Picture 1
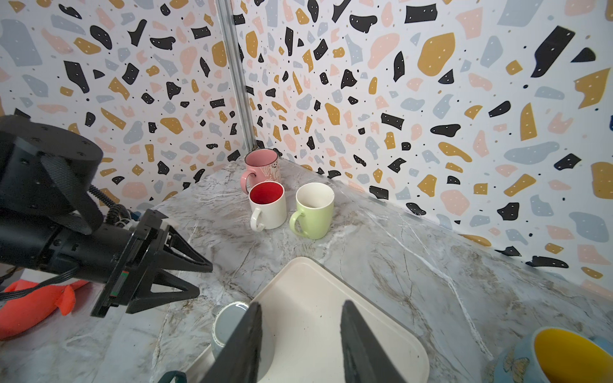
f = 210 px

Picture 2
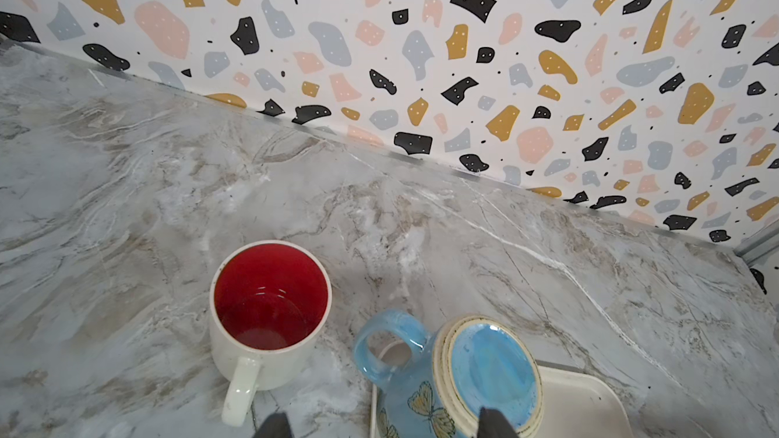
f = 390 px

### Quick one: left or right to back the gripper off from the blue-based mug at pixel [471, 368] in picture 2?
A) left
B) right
A

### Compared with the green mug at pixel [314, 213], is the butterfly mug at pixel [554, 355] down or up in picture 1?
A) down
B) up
A

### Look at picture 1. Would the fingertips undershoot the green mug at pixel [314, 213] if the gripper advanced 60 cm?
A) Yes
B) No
B

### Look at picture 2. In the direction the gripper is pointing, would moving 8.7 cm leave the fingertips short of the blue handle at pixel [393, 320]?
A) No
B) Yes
B

